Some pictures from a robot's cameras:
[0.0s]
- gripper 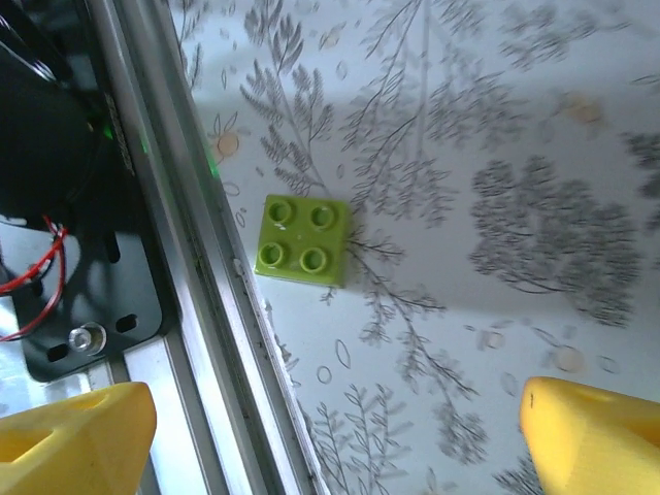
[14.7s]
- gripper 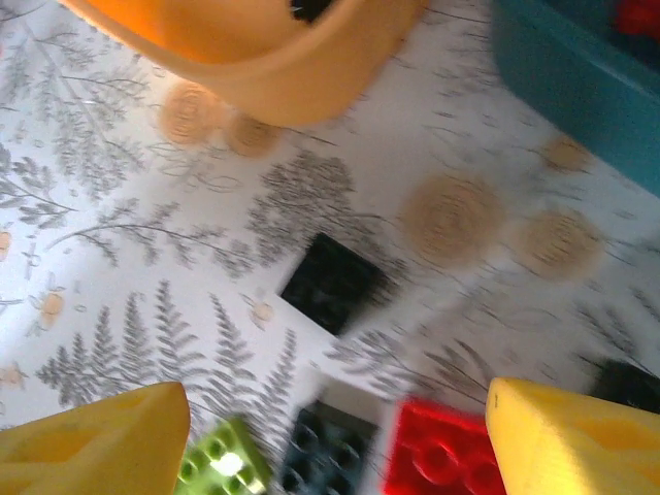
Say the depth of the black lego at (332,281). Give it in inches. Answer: 6.2
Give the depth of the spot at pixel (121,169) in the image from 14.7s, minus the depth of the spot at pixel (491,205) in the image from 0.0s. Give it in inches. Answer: 2.5
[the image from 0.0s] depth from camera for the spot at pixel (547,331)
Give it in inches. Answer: 5.8
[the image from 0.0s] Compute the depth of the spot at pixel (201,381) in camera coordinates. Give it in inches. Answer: 6.7
